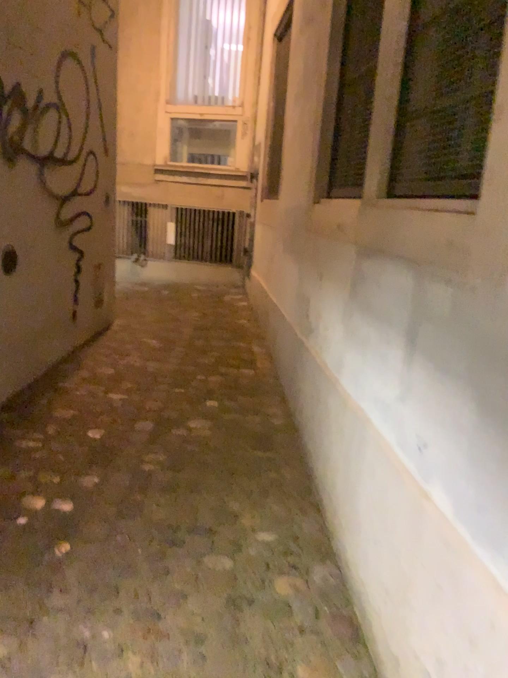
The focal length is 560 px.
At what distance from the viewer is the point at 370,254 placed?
1743 millimetres

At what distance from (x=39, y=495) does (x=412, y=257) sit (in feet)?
5.09

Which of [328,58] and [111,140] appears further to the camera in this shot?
[111,140]

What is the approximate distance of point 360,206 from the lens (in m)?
1.87

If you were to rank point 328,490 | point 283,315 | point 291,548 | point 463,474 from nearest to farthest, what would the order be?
point 463,474 → point 291,548 → point 328,490 → point 283,315

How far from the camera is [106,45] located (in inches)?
136

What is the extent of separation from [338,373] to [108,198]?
2404 millimetres

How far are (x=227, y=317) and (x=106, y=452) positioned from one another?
226 centimetres

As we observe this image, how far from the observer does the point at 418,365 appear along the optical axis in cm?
131

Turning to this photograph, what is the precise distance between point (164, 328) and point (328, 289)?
208 centimetres

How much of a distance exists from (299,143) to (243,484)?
1858 mm

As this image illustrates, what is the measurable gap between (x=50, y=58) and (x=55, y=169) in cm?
53

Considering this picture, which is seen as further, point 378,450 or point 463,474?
point 378,450

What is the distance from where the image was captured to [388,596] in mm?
1388

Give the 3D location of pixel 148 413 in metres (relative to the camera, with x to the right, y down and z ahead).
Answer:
(-0.52, 0.40, 2.76)

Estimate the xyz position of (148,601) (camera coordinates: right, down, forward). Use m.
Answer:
(-0.30, 0.77, 1.61)

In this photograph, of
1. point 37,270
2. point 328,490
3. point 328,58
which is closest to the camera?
point 328,490

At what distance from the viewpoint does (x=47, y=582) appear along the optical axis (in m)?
1.65

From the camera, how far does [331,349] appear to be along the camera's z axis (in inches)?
85.7

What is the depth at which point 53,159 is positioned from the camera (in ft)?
9.55

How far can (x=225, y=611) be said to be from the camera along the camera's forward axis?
1.60 m

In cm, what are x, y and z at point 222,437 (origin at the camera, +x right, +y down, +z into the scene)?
(-14, 48, 258)

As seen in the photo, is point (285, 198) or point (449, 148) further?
point (285, 198)
